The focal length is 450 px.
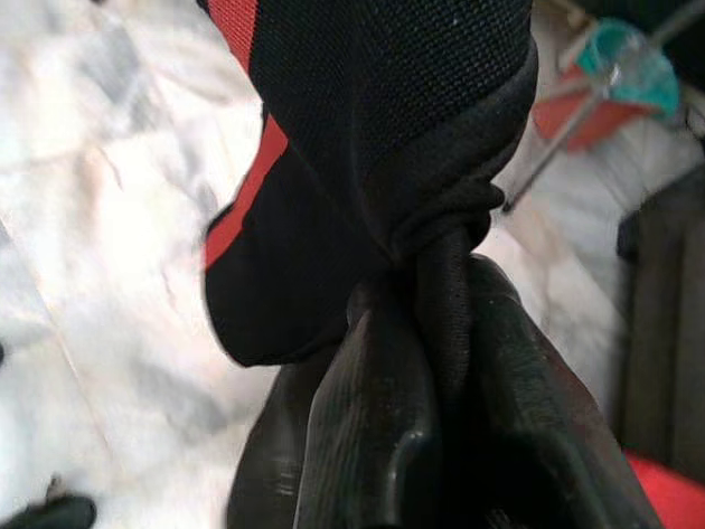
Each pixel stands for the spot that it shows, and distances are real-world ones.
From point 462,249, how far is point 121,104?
0.919m

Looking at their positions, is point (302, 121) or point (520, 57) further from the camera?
point (302, 121)

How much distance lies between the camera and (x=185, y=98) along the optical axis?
2.824 ft

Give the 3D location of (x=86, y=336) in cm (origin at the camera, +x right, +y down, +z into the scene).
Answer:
(-42.7, 11.5, 71.8)

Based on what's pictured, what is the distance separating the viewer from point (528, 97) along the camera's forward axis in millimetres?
68

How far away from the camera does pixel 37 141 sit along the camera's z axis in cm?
76.6

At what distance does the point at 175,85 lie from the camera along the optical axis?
0.860 metres

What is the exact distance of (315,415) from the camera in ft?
0.205

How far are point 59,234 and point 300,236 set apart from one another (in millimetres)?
775

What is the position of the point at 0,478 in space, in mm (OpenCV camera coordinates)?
(-499, 303, 639)

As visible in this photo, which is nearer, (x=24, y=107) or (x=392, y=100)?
(x=392, y=100)

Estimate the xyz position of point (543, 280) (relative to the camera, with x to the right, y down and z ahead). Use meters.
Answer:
(0.441, 0.036, 1.035)

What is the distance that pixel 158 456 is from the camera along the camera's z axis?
713mm

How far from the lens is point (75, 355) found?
70.6 cm

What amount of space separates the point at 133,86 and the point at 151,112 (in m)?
0.061

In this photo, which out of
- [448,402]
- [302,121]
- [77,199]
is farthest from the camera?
[77,199]

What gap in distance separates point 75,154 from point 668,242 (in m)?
1.100

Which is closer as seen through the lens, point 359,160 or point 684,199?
point 359,160

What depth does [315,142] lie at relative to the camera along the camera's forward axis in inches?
3.37

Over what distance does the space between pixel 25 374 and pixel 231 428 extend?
322 mm

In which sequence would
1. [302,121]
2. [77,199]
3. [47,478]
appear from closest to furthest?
[302,121], [47,478], [77,199]

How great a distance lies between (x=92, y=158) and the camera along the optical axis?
2.577ft

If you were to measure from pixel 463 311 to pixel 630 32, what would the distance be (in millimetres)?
1204
